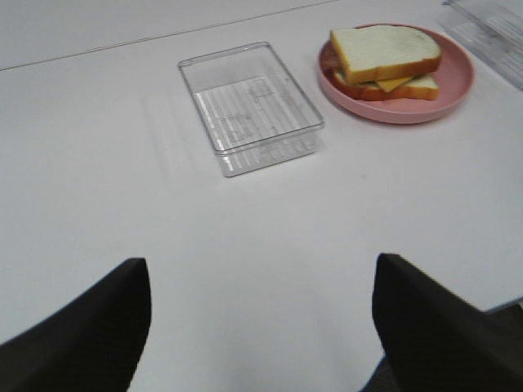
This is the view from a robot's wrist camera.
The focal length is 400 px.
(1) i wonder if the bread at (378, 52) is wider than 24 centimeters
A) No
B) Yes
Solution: A)
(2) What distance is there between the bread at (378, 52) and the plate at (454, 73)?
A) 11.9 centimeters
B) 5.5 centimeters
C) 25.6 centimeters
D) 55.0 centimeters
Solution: A)
